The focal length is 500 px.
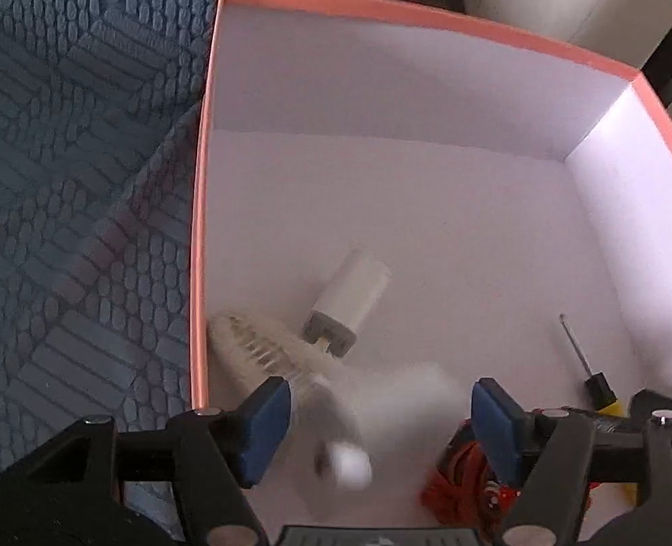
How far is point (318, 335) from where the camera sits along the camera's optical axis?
0.247 metres

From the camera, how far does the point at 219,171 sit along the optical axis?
0.288 metres

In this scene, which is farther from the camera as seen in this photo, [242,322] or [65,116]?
[65,116]

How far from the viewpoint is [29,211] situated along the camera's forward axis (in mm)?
254

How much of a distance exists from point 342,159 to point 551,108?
0.483ft

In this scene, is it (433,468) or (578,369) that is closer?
(433,468)

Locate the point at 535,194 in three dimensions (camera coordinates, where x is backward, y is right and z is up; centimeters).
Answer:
(-33.5, 14.2, 5.7)

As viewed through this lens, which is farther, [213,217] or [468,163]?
[468,163]

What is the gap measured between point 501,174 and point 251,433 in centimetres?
29.0

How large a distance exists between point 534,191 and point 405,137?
10.1cm

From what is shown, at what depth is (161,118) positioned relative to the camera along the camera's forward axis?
315 millimetres

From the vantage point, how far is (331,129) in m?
0.314

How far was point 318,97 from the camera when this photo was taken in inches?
11.32

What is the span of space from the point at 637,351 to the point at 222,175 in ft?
0.924

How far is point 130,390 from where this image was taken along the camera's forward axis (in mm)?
234

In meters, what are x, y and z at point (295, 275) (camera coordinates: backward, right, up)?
(-0.273, -0.022, -0.001)

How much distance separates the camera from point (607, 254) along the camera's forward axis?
30.8 cm

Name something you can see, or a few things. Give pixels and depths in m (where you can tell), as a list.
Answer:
- white brush [262, 349]
- white charger plug [345, 299]: 0.249 m
- pink-rimmed box [424, 21]: 0.248 m
- small screwdriver [581, 356]: 0.280 m
